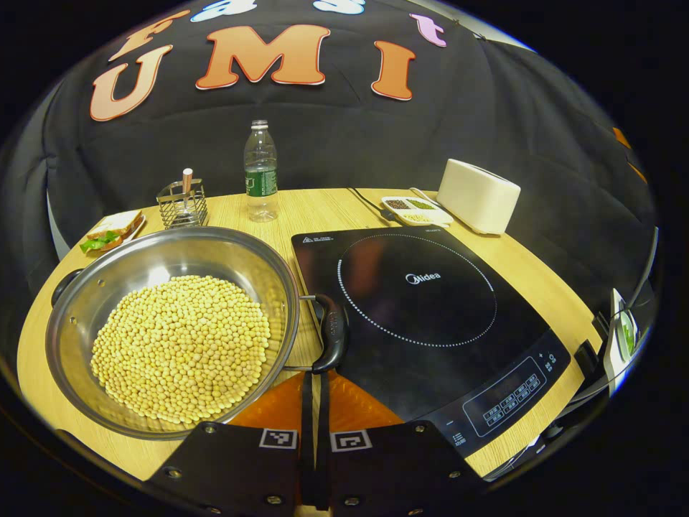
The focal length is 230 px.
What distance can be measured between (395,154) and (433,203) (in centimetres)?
25.6

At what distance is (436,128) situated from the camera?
2.209 feet

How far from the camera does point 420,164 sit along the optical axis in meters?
0.749

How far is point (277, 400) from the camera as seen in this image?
0.090m

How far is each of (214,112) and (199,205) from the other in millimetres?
362

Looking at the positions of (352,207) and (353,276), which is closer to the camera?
(353,276)

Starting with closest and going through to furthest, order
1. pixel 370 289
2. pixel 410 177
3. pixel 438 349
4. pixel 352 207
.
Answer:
pixel 438 349 < pixel 370 289 < pixel 352 207 < pixel 410 177

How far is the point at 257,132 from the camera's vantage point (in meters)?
0.332

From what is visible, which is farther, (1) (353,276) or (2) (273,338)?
(1) (353,276)

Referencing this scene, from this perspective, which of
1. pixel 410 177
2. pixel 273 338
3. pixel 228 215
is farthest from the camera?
pixel 410 177

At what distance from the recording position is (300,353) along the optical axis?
20.3 cm

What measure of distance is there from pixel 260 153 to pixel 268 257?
0.855ft

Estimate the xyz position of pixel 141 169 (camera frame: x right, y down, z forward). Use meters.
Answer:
(-0.599, -0.318, 0.438)

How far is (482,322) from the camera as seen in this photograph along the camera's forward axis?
0.202 metres

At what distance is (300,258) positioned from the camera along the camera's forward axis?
256 mm

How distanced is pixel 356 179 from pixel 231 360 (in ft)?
2.277

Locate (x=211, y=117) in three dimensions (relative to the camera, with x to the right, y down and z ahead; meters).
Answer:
(-0.345, -0.449, 0.435)

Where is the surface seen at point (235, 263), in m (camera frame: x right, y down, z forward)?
(-0.128, 0.006, 0.249)

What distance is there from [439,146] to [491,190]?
0.422 m

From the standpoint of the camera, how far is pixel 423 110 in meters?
0.615

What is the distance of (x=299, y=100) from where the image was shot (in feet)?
1.628

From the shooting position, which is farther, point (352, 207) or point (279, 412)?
point (352, 207)

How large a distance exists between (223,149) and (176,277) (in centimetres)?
49.0
